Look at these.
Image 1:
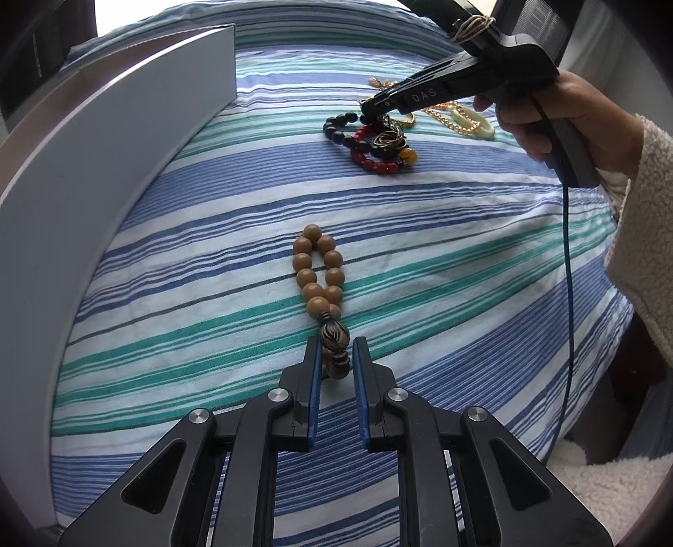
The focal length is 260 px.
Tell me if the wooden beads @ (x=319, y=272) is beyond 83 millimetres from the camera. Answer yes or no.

Yes.

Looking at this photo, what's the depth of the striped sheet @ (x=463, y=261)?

Depth: 179 millimetres.

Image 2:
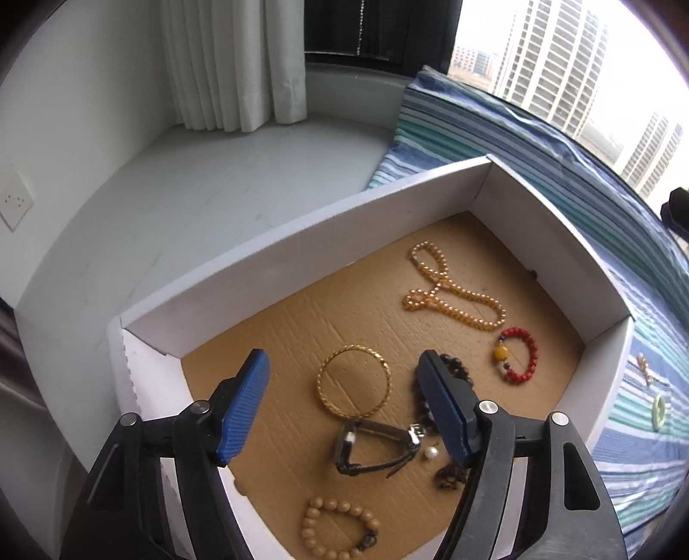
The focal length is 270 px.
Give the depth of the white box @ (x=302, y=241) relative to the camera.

Approximately 220 millimetres.

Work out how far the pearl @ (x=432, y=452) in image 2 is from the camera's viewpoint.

Approximately 201 millimetres.

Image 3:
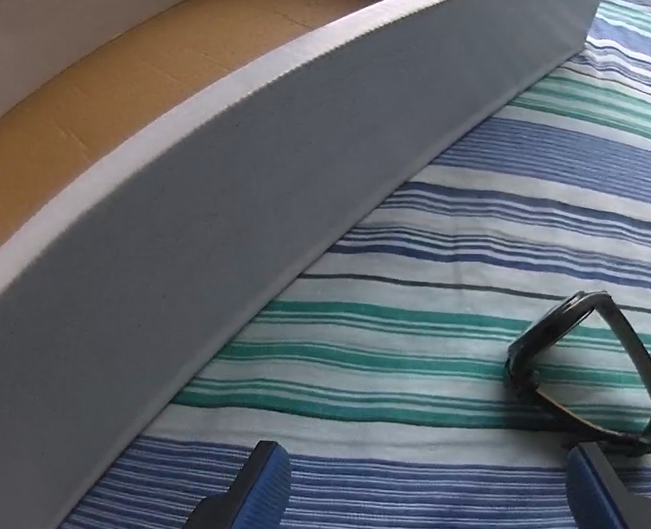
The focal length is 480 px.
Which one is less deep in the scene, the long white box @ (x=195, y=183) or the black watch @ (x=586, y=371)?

Going with the long white box.

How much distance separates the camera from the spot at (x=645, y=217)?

225 millimetres, roughly.

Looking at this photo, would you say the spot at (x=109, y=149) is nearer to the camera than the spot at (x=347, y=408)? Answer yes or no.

No.

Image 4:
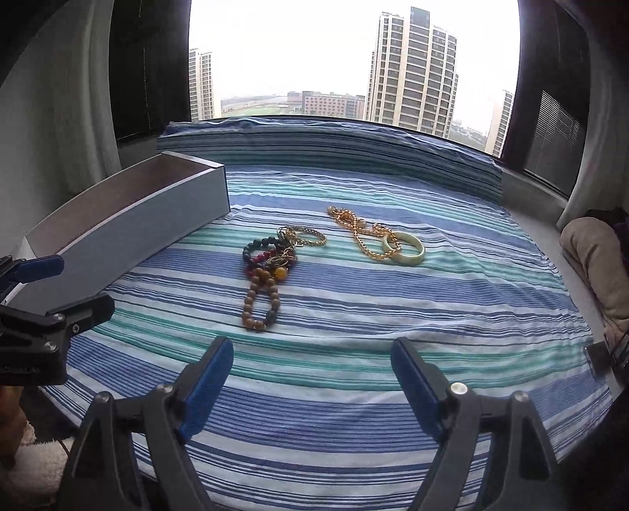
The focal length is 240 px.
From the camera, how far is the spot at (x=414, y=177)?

The spot at (x=414, y=177) sits about 650 millimetres away.

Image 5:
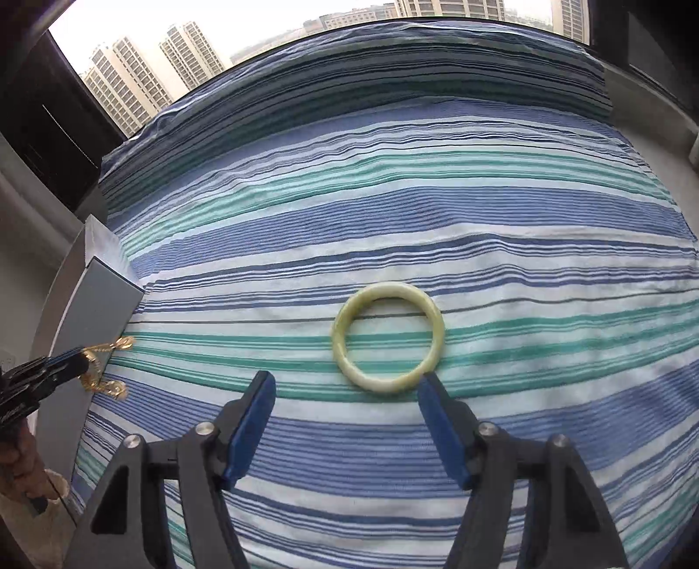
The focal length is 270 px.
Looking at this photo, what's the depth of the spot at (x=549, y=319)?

It's about 152 millimetres away.

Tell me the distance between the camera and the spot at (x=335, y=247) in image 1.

The spot at (x=335, y=247) in image 1 sits about 168 millimetres away.

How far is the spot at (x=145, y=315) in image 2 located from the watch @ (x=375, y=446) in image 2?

About 223 millimetres, straight-line.

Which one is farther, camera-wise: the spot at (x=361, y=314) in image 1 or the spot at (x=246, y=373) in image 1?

The spot at (x=361, y=314) in image 1 is deeper.

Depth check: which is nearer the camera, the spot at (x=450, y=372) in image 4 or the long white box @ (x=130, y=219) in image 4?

The spot at (x=450, y=372) in image 4.

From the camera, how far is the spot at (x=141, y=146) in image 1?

The depth is 139 millimetres.

